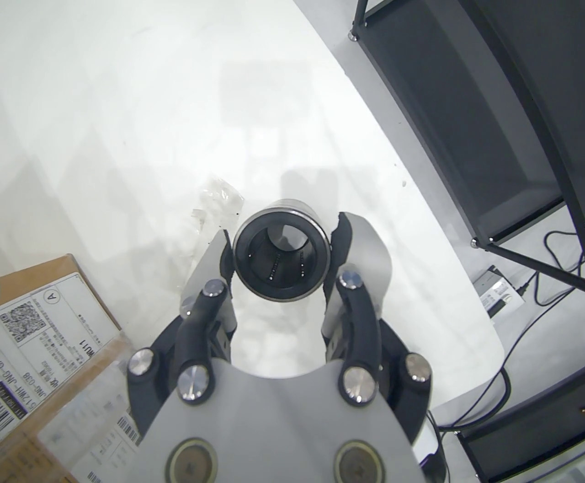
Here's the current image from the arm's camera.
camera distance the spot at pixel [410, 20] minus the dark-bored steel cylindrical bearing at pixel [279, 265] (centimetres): 41.1
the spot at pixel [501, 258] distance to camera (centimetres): 66.9
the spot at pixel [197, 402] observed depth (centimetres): 5.3
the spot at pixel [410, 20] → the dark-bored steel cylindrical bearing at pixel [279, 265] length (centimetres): 81.4
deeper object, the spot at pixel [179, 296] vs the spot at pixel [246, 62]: spot at pixel [179, 296]
